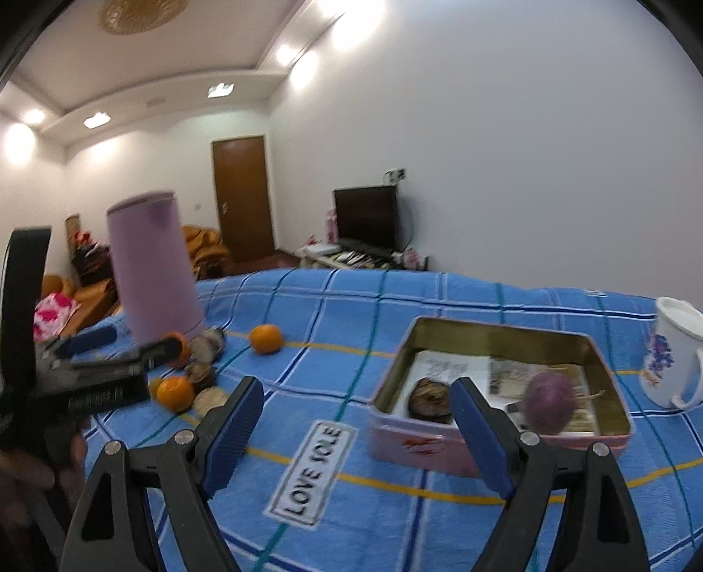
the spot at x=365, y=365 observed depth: 29.2 centimeters
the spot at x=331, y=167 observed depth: 257.8 centimeters
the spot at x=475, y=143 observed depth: 124.2 centimeters
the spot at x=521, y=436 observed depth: 6.7 centimeters
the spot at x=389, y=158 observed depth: 185.4 centimeters
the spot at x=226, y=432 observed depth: 7.5 centimeters
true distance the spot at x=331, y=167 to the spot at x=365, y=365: 262.4 centimeters
